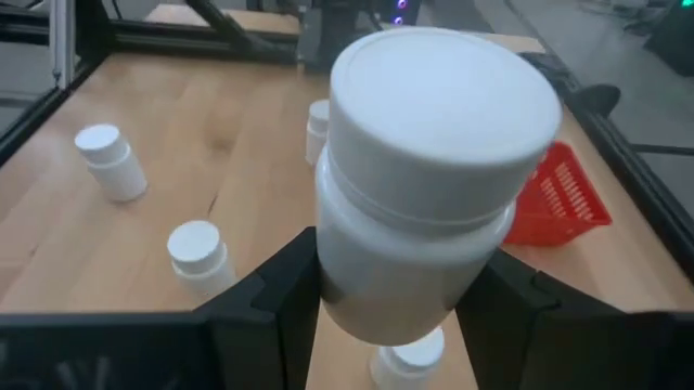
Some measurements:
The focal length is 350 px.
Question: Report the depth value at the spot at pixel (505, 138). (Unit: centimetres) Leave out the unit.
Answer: 5.2

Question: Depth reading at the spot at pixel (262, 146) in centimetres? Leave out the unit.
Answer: 43.4

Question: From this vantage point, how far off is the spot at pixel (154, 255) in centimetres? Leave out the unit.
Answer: 32.2

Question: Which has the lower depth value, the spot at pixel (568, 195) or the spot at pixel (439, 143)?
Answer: spot at pixel (439, 143)

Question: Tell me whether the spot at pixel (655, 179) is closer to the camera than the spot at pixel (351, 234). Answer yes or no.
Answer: no

